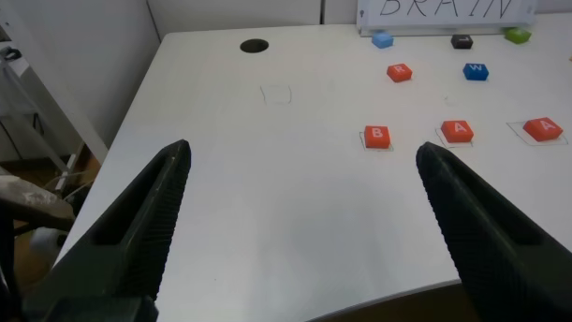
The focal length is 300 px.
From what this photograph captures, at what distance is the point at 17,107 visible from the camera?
3.631 feet

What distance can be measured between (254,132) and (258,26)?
0.347 meters

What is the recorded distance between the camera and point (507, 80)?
519mm

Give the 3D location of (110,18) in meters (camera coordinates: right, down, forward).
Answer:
(-0.303, -0.247, 0.511)

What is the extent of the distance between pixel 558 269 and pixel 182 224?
330 millimetres

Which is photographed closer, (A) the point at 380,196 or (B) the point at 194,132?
(A) the point at 380,196

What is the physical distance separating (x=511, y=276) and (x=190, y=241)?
305mm

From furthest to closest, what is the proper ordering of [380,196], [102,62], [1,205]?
[1,205], [102,62], [380,196]

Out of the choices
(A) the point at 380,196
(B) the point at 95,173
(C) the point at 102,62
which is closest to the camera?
(A) the point at 380,196

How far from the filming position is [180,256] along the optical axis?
31.6 cm

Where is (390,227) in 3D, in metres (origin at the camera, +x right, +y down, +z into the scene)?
(0.115, 0.073, 0.334)

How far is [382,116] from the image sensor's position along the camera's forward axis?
1.512ft

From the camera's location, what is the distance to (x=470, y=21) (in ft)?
2.024

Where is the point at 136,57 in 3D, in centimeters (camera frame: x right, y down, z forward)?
(-30.1, -20.8, 59.6)

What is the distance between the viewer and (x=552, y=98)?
484 mm

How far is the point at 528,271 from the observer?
7.0cm

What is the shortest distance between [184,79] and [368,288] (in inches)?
17.83

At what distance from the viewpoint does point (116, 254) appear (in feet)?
0.235

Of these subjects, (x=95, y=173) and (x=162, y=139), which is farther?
(x=95, y=173)

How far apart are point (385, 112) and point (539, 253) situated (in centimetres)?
41.3

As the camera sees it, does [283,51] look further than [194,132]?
Yes

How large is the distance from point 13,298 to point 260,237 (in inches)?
24.22

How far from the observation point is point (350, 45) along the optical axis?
1.987 ft
